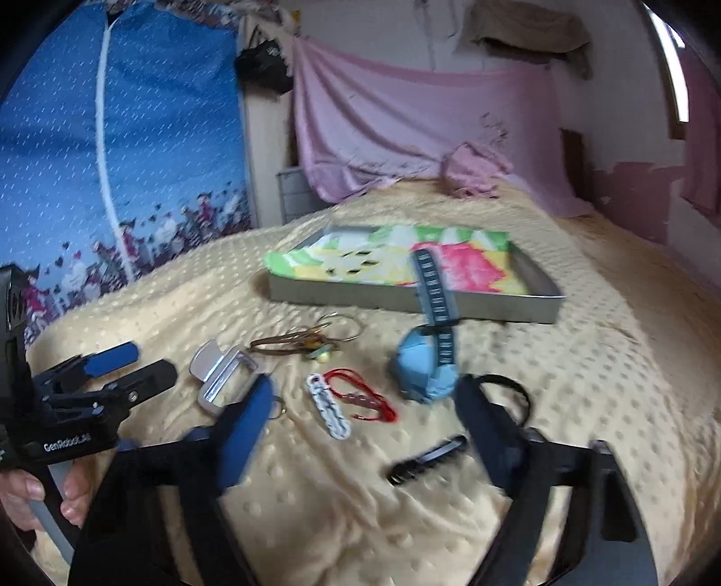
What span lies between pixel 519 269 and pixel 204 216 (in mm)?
1052

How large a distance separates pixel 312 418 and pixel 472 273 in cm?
30.7

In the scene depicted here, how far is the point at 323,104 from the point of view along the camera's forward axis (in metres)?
1.366

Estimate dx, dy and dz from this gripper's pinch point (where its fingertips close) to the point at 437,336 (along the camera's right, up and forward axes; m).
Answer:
(0.046, 0.016, 0.038)

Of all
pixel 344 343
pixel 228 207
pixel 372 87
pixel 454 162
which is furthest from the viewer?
pixel 372 87

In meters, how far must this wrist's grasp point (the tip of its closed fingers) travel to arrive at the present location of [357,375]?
0.087

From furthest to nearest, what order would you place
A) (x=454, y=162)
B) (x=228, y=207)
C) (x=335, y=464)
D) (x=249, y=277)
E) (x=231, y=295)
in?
(x=454, y=162)
(x=228, y=207)
(x=249, y=277)
(x=231, y=295)
(x=335, y=464)

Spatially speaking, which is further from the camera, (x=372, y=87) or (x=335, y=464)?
(x=372, y=87)

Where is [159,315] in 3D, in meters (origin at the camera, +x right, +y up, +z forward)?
(-0.240, -0.014, 0.263)

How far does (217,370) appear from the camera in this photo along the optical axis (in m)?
0.188

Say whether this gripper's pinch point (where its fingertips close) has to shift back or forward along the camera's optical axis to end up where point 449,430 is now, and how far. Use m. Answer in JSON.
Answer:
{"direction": "forward", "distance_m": 0.035}

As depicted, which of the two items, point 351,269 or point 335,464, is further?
point 351,269

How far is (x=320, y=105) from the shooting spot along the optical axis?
1.359m

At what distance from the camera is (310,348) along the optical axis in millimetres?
229

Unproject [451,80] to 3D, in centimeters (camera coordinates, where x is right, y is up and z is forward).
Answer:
(55.9, 139.6, 124.4)

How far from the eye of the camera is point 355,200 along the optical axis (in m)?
0.978

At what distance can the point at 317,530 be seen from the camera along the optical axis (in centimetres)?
10.8

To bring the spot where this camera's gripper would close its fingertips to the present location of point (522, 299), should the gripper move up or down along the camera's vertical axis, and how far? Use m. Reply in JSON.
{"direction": "up", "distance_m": 0.040}

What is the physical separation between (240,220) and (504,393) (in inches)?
48.91

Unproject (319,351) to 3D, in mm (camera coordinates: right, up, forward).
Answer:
(-35, -39, 223)

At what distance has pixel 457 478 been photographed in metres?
0.130

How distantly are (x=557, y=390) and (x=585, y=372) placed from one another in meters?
0.046

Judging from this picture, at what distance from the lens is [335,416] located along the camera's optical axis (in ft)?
0.596

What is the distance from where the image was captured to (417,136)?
54.04 inches

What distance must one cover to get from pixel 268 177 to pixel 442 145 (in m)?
0.997

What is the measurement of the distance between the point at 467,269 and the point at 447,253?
0.195ft
